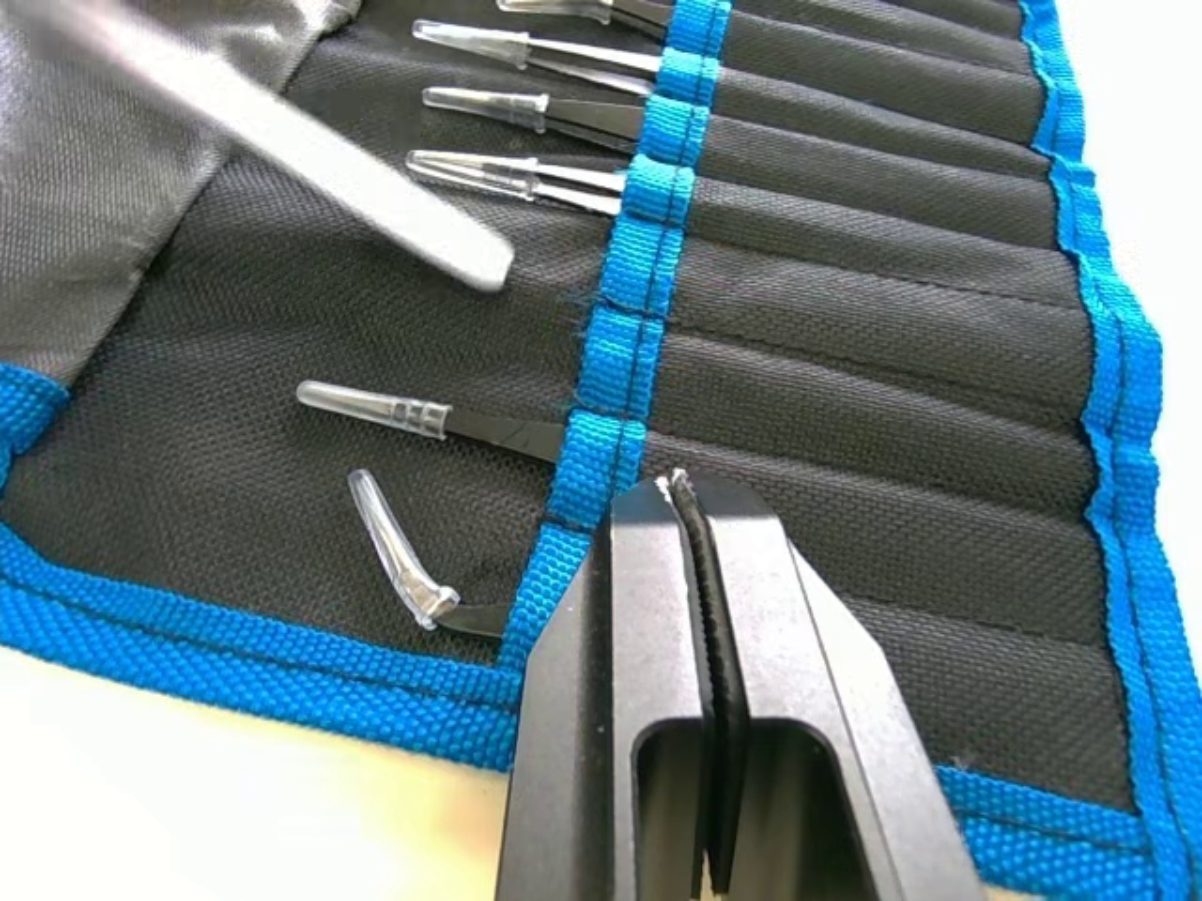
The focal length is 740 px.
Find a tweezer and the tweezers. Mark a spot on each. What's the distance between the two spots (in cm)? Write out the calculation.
Tweezer: at (515, 47), depth ≈ 15.4 cm
Tweezers: at (528, 179), depth ≈ 13.9 cm
Difference across the image ≈ 3.4 cm
Depth difference = 15.4 - 13.9 = 1.5 cm
Straight-line distance = √(difference across the image² + depth difference²) = √(3.4² + 1.5²) = 3.7 cm
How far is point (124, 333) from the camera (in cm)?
12.0
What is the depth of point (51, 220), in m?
0.12
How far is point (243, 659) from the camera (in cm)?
9.6
